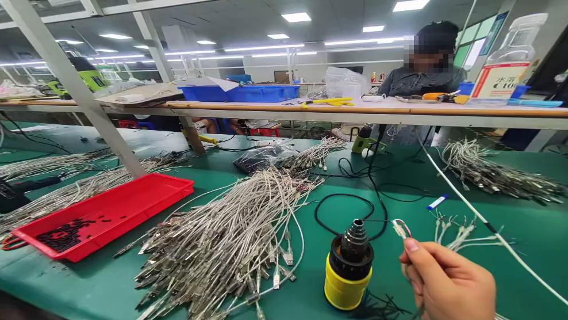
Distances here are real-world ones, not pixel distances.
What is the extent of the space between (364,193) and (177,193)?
0.70 metres

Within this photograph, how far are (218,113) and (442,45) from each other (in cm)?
109.3

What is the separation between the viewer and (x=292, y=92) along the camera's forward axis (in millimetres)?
653

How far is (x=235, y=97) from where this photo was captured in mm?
577

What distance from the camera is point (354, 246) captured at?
0.27m

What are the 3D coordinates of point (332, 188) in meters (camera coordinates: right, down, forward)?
(0.202, 0.154, 0.731)

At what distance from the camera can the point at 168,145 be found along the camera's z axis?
1330 millimetres

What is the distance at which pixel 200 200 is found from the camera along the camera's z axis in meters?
0.73

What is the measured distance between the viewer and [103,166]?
3.641ft

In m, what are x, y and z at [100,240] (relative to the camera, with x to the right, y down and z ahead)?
(-0.500, 0.292, 0.582)

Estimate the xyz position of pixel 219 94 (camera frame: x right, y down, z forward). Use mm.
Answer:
(-204, -281, 590)

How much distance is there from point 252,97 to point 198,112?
166 mm

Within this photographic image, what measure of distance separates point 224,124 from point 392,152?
2.07m

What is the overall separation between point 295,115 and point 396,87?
0.94 metres

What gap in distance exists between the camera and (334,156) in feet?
3.32

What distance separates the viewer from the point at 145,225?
64.1cm

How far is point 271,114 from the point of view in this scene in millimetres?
475

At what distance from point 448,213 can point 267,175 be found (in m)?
0.65
